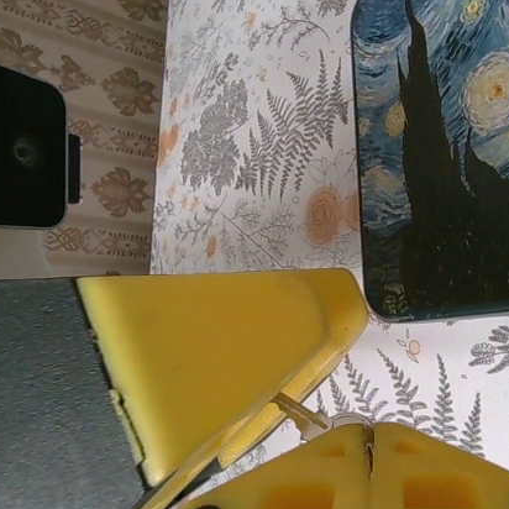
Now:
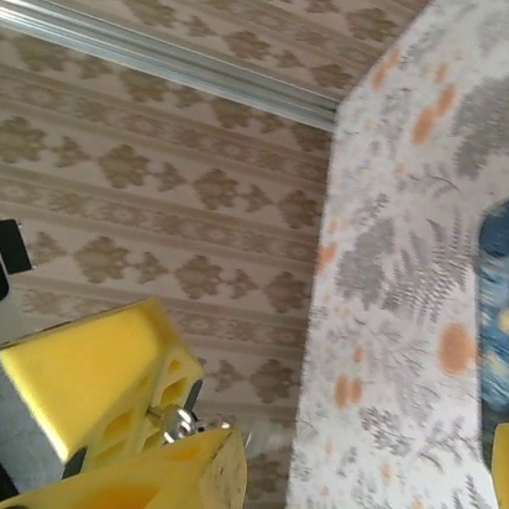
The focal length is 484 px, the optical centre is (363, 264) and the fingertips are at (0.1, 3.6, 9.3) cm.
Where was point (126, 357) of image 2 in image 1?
out of view
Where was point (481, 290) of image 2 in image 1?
[359, 92]
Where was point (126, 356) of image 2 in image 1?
out of view
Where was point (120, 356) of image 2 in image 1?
out of view
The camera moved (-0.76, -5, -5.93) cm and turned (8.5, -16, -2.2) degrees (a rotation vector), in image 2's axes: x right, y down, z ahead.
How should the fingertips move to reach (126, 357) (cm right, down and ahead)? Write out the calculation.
In image 1: out of view, so can't triangulate
Depth ≈ 13.0 cm
Right of the camera = (x - centre x) * depth / focal length = (126 - 363) * 13.0 / 484 = -6.4 cm
Down from the camera = (y - centre y) * depth / focal length = (357 - 264) * 13.0 / 484 = 2.5 cm
From the fingertips = (right, down, depth) - fingertips = (-6.4, 2.5, 13.0) - (0.1, 3.6, 9.3) = (-6.5, -1.1, 3.7) cm
Between the fingers? no
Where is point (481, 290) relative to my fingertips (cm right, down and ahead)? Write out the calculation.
In image 1: (359, 92)
Lens distortion: small
Without the rotation = (359, 92) rotated by (-8.5, 16, 2.2) degrees = (500, 167)
Parallax in y = 167 - 290 = -123 px
Pixels from centre = 167 - 264 = -97 px
Depth = (focal length * move down - pixels from centre * move ahead) / parallax = (484 * (-5) - (-97) * (-5.93)) / (-123) = (-2420 - 575.21) / (-123) = -2995.21 / (-123) = 24.4 cm
Right of the camera = (x - centre x) * depth / focal length = (481 - 363) * 24.4 / 484 = 5.9 cm
Down from the camera = (y - centre y) * depth / focal length = (290 - 264) * 24.4 / 484 = 1.3 cm
From the fingertips = (right, down, depth) - fingertips = (5.9, 1.3, 24.4) - (0.1, 3.6, 9.3) = (5.8, -2.3, 15.1) cm
Between the fingers? no
